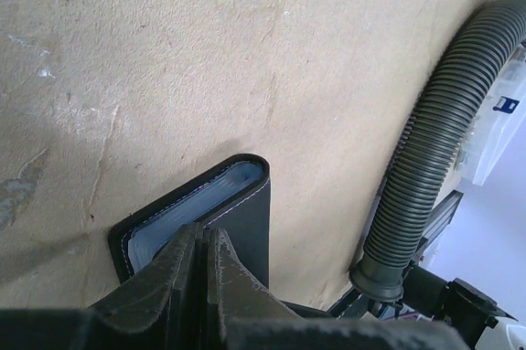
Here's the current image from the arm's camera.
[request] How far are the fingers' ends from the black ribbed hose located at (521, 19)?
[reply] The straight-line distance between the gripper tips and the black ribbed hose located at (521, 19) is 15 in.
